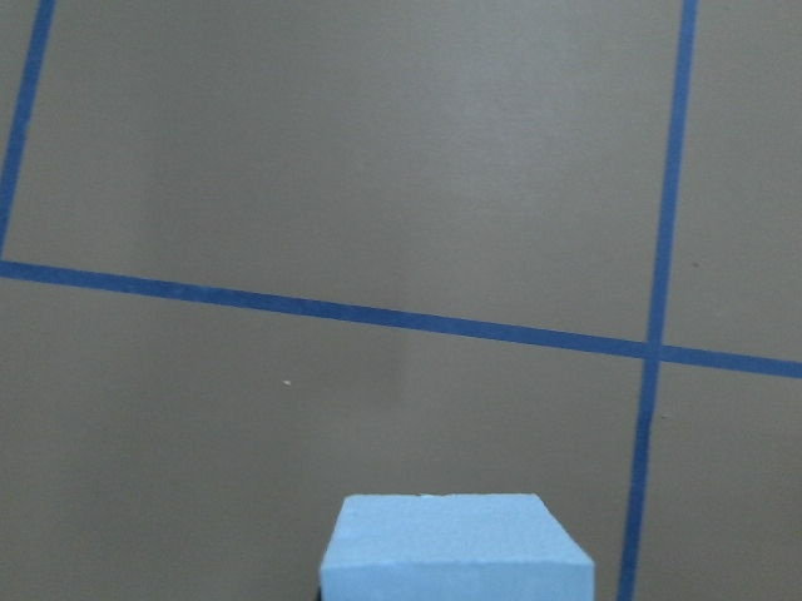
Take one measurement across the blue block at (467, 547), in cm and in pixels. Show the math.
Actual span ~ 5.9 cm
Edges: (328, 547), (579, 547)
Apparent span = 579 - 328 = 251 px
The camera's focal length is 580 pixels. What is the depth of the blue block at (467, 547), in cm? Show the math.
Distance = focal length * actual span / apparent span = 580 * 5.9 / 251 = 13.6 cm
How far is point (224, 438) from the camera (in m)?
0.330
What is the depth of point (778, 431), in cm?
35.1
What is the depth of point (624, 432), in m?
0.344
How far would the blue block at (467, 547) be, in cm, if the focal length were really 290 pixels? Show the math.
Distance = focal length * actual span / apparent span = 290 * 5.9 / 251 = 6.8 cm
